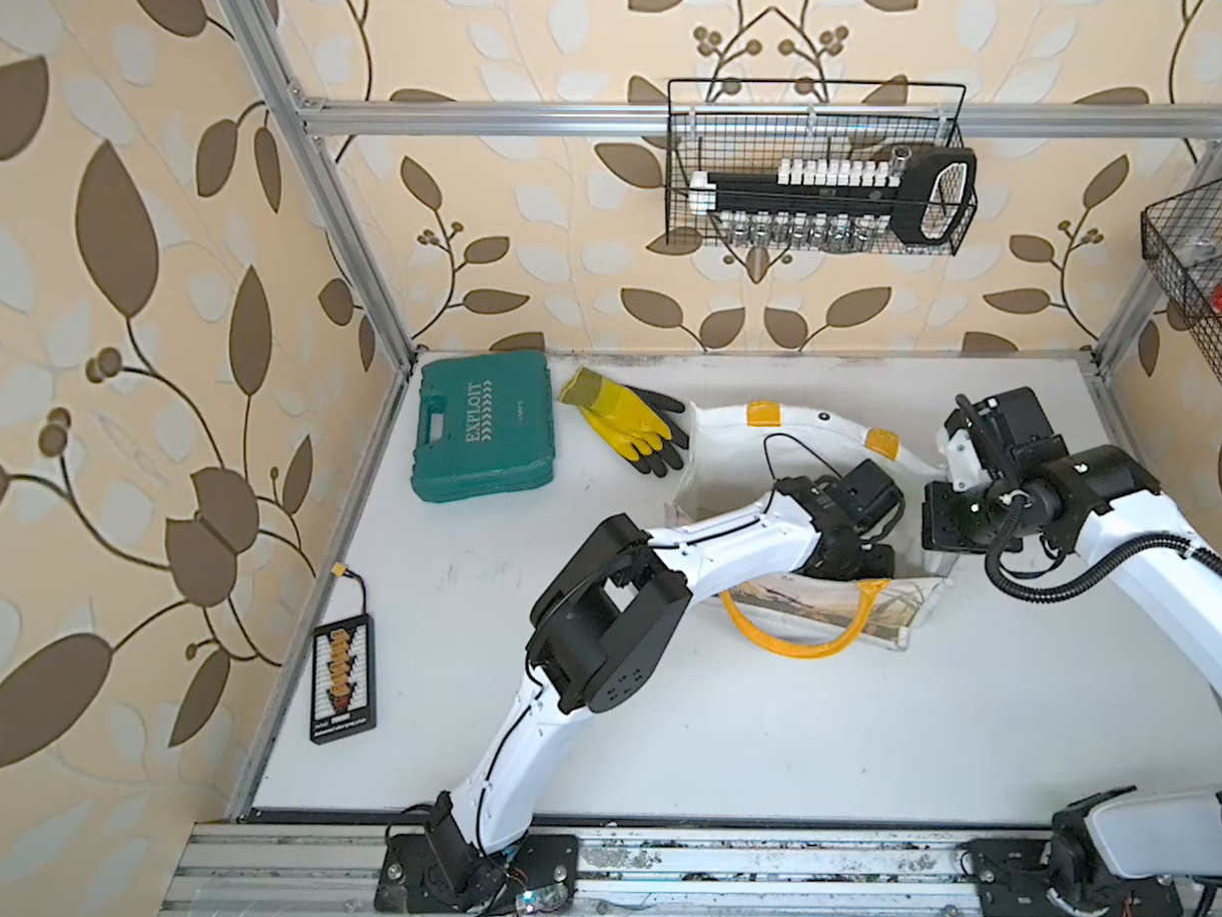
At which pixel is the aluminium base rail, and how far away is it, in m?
(234, 877), 0.766 m
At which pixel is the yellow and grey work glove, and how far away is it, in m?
(640, 423), 1.109 m
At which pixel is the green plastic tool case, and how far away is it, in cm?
(483, 423), 107.5 cm
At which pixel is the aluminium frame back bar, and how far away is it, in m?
(662, 121), 0.907 m
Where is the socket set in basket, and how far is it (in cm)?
(925, 192), 85.0 cm
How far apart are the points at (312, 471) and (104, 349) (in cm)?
36.9
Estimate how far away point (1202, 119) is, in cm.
92.2
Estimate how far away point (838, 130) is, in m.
0.935
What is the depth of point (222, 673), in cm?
83.0
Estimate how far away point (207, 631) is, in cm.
80.6
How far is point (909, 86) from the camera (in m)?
0.916
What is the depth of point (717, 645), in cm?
89.8
